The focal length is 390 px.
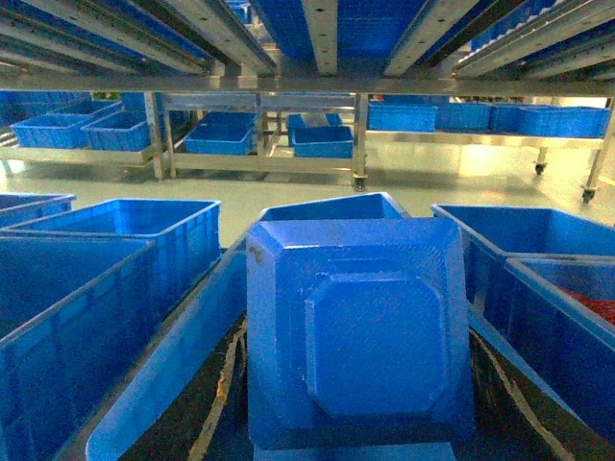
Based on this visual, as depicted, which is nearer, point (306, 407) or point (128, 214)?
point (306, 407)

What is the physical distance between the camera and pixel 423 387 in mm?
68

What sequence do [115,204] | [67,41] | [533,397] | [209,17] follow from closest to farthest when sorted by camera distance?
[533,397], [209,17], [67,41], [115,204]

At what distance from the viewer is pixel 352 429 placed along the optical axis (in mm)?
68

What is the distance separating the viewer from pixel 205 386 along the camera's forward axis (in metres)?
0.064

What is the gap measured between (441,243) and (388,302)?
14 millimetres

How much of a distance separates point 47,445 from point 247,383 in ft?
1.532

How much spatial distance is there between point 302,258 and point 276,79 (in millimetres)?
926

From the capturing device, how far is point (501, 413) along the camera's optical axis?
2.60 inches

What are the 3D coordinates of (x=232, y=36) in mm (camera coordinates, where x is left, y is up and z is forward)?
(122, 297, 563)

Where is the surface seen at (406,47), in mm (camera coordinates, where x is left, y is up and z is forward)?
(-144, 304, 612)

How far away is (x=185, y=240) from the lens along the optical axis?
2.785ft

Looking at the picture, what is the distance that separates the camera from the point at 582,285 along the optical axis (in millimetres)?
617

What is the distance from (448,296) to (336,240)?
2.2cm

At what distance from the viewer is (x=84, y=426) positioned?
17.90 inches

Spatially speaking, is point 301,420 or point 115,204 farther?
point 115,204

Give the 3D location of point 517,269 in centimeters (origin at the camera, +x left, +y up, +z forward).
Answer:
(-29.7, -4.4, 57.2)

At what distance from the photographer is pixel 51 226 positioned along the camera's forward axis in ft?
2.786

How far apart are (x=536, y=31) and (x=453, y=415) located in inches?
24.53

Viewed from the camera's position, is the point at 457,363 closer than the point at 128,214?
Yes

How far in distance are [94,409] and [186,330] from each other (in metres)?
0.223

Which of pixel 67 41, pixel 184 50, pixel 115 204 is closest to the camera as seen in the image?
pixel 67 41

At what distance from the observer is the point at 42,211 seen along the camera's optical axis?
1009mm
